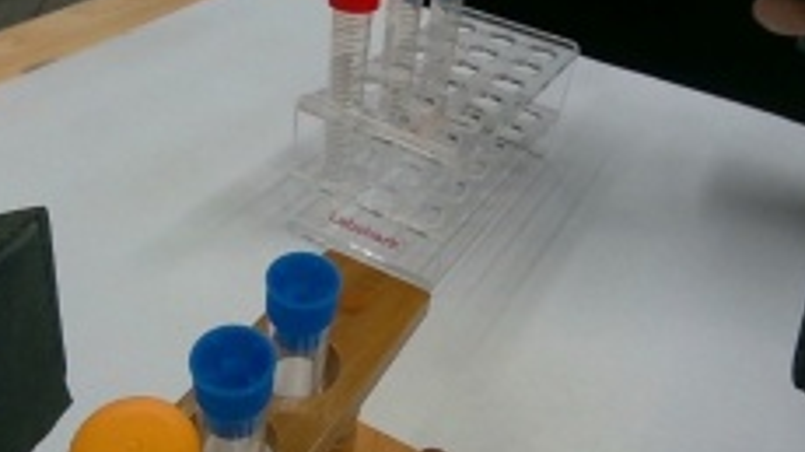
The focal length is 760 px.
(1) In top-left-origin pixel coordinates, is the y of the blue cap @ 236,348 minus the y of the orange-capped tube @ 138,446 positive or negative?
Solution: negative
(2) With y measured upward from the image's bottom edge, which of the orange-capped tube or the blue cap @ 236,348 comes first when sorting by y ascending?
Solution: the orange-capped tube
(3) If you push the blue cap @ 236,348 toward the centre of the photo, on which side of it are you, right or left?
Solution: left
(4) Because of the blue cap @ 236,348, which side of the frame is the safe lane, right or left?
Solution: right
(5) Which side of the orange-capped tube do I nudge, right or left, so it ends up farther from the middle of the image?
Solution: right
